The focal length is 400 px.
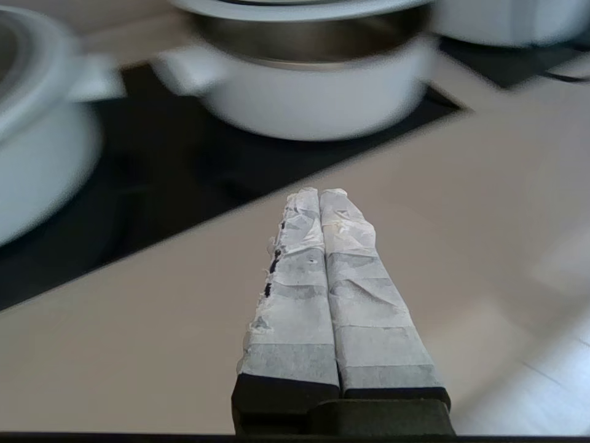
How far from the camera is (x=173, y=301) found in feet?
1.24

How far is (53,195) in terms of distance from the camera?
1.432 feet

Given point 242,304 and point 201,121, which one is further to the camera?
point 201,121

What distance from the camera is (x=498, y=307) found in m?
0.39

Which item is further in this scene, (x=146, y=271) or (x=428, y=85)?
(x=428, y=85)

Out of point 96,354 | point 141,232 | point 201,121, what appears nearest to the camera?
point 96,354

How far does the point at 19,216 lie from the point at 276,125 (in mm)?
299

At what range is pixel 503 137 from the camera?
0.53m

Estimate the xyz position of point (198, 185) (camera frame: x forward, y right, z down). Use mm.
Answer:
(468, -114, -42)

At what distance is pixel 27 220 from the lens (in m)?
0.42

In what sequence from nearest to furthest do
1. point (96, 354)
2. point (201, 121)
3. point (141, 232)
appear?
point (96, 354) < point (141, 232) < point (201, 121)

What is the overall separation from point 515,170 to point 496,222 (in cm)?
9.4

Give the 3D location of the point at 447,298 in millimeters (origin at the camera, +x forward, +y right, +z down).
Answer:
(390, 148, 75)

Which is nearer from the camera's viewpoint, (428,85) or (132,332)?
(132,332)

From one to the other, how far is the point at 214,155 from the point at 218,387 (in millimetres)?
278

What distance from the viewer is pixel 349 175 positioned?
1.588 ft

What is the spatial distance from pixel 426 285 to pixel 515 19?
48.6 centimetres

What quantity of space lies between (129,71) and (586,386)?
67.6 cm

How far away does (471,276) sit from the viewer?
0.41m

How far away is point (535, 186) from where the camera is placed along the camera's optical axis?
48.2 cm

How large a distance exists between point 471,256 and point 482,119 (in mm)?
232

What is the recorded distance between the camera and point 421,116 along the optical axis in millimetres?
552

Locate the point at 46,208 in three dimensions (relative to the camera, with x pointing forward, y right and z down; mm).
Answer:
(435, -277, -14)
